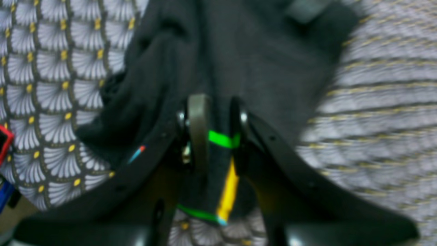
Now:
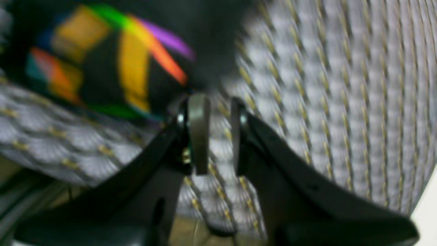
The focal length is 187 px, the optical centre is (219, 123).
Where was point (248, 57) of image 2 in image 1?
hidden
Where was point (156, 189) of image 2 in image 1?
on the gripper
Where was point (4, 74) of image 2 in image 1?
[88, 150]
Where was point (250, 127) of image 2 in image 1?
on the gripper
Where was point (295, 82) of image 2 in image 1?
hidden
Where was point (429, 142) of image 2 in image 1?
out of view
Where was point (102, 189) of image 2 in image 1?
on the gripper
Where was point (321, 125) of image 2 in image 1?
hidden
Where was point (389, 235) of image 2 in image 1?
on the gripper
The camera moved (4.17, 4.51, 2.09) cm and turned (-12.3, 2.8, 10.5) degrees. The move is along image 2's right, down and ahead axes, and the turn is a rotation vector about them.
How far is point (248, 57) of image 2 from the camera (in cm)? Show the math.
In image 1: hidden, so can't triangulate
Depth by eye ~ 17.0 cm
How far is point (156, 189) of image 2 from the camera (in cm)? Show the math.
In image 1: it moves with the camera, so can't triangulate
Depth by eye ~ 6.8 cm
